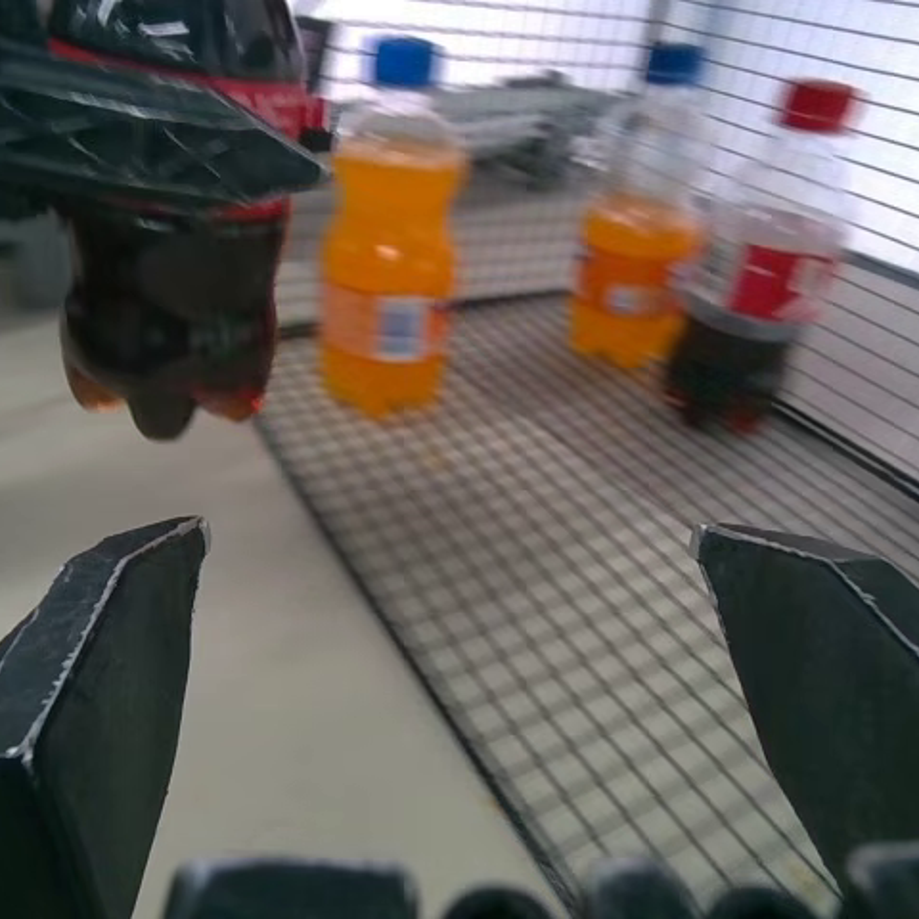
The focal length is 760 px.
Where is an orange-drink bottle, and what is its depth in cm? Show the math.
Position in the image: (387, 247)
Opposite edges: (375, 416), (410, 39)
Size in pixels = √((410 - 375)² + (416 - 39)²) = 379 px
Physical size ≈ 15.9 cm
Depth = focal length × physical size / size in pixels = 760 × 15.9 / 379 = 31.9 cm
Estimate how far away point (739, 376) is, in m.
0.35
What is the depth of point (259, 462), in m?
0.33
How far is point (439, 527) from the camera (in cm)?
30.5
